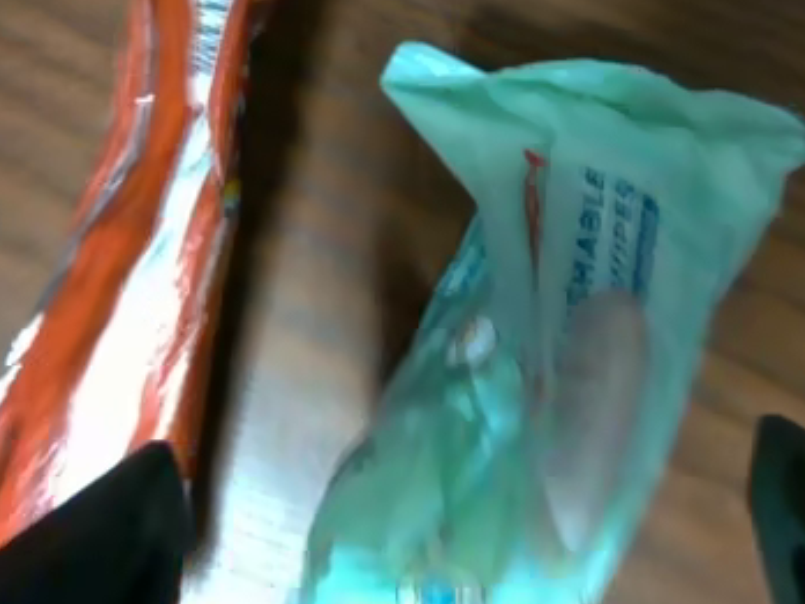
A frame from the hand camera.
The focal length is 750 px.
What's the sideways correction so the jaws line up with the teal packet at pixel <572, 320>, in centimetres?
right: 2.0 centimetres
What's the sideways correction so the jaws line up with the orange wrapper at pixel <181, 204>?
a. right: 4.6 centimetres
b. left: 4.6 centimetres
b
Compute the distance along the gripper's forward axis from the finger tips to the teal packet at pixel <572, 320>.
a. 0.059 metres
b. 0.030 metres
b
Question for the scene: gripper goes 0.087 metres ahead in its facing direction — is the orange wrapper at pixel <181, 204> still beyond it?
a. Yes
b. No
b
